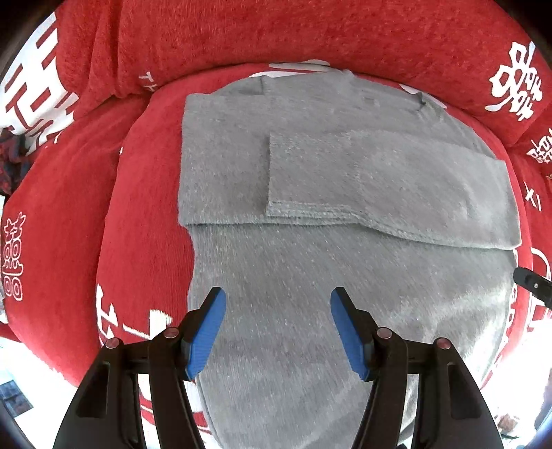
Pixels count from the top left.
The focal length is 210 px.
Q1. Tell me the distance between the surface at (240, 83) and the surface at (155, 213). Report lengths in meters.
A1. 0.176 metres.

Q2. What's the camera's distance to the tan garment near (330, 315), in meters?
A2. Not in this picture.

Q3. distance from camera to the surface at (302, 123), in meters?
A3. 0.183 metres.

Q4. Locate the grey garment with one point.
A4. (311, 276)

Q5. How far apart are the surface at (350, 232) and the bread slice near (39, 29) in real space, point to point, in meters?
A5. Bread slice not found.

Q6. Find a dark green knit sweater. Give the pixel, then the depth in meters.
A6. Not in the image.

